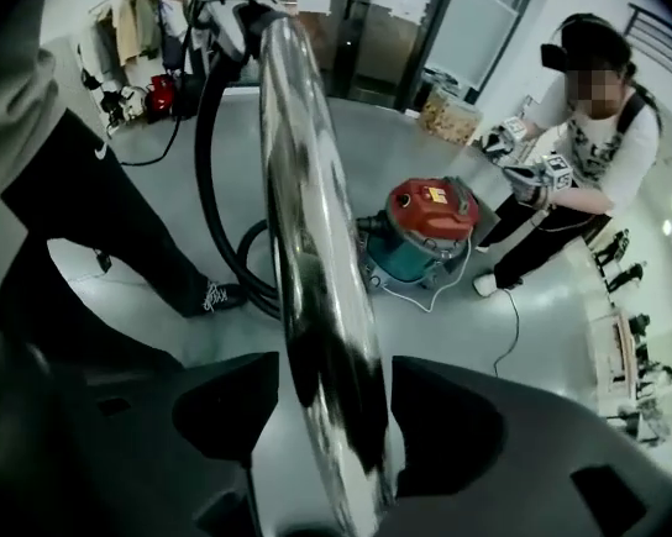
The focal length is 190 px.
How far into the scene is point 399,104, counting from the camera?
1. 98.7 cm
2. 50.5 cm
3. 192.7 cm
3.

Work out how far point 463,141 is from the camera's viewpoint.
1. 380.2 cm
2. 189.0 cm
2.

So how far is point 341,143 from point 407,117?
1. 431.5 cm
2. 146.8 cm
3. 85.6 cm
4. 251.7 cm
2.

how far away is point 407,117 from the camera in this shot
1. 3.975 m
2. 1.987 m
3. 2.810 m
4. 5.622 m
2.

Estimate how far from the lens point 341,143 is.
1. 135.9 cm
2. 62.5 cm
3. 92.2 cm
1.

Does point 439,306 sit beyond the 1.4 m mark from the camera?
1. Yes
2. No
2.

